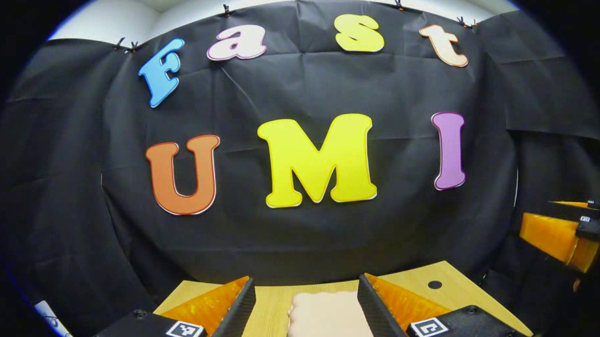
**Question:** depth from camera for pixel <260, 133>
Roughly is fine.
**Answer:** 60 centimetres

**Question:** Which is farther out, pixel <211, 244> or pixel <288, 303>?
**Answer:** Pixel <211, 244>

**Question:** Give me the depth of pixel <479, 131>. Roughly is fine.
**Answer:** 55 centimetres

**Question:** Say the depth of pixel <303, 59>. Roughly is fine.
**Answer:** 59 centimetres

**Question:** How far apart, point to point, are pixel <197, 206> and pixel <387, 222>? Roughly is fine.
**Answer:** 60 centimetres

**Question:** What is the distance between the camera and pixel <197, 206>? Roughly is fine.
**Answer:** 61 centimetres

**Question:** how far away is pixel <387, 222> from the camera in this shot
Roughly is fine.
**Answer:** 58 centimetres

